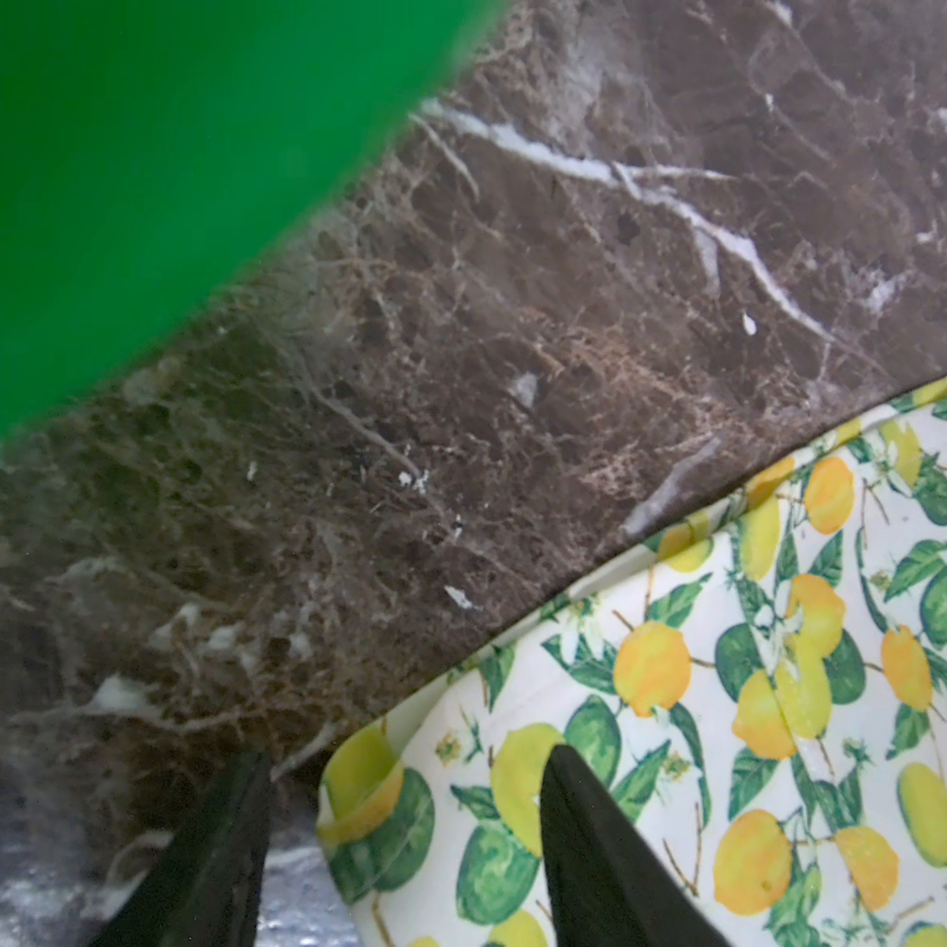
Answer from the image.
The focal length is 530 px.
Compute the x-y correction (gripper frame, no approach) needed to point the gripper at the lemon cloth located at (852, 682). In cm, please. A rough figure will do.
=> right 13 centimeters, down 3 centimeters
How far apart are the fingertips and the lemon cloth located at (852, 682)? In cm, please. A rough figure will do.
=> 15 centimeters
